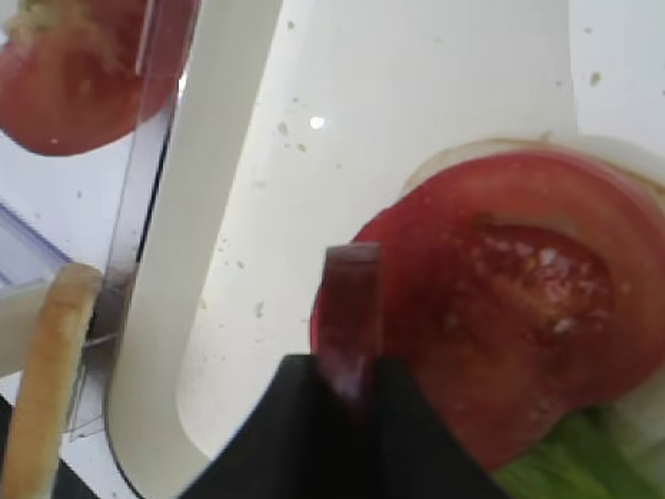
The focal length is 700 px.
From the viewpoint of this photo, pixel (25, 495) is 21.5 centimetres away.
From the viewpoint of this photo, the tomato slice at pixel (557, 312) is 14.8 centimetres away.
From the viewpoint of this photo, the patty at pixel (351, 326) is 11.0 centimetres away.
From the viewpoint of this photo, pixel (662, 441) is 16.6 centimetres away.
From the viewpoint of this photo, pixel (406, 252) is 16.3 centimetres away.
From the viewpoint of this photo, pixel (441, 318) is 16.0 centimetres away.
